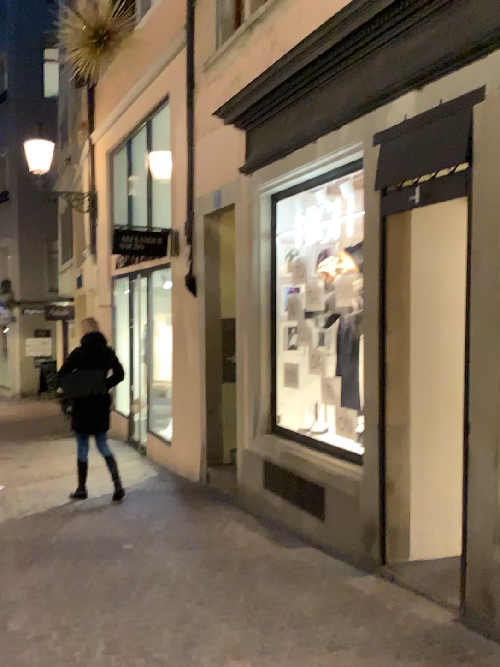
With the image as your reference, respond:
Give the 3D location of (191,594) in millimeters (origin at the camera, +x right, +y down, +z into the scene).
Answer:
(-323, 1447, 4029)

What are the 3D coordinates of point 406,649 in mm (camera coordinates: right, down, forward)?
(687, 1391, 3223)

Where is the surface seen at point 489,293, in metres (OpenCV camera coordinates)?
(1.09, -0.18, 3.40)

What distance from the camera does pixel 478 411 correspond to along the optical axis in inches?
136

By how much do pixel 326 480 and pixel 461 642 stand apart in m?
1.76

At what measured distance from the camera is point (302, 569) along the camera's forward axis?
14.5 ft

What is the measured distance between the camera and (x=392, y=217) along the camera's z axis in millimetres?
4237

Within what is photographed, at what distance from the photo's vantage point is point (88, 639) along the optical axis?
3.43 meters

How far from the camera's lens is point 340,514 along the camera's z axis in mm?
4789

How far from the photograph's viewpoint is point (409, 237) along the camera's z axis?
14.4ft

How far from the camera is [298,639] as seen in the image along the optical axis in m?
3.37

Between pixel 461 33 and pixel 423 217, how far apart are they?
3.71ft

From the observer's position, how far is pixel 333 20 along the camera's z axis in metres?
4.27

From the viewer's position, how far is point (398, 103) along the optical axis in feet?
13.3

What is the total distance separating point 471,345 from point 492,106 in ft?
3.55
